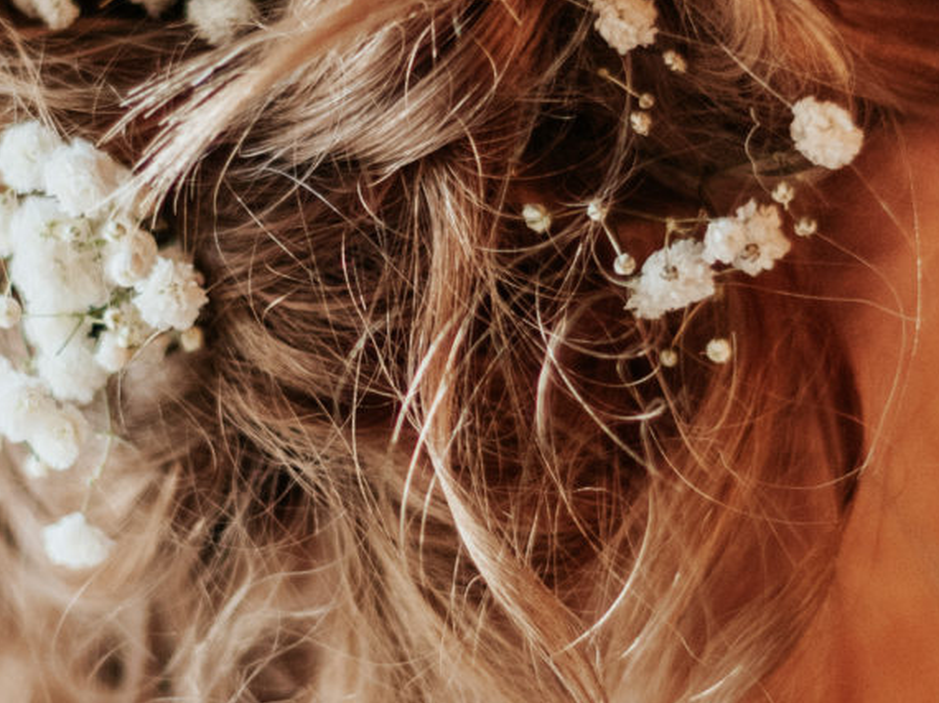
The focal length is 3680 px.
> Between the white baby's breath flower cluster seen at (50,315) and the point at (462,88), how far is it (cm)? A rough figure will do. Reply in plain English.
The point at (462,88) and the white baby's breath flower cluster seen at (50,315) are 8 cm apart.
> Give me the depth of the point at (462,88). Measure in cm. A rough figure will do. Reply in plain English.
From the lens, the point at (462,88) is about 58 cm away.
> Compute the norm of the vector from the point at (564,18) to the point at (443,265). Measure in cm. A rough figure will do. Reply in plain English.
The vector from the point at (564,18) to the point at (443,265) has a length of 5 cm.
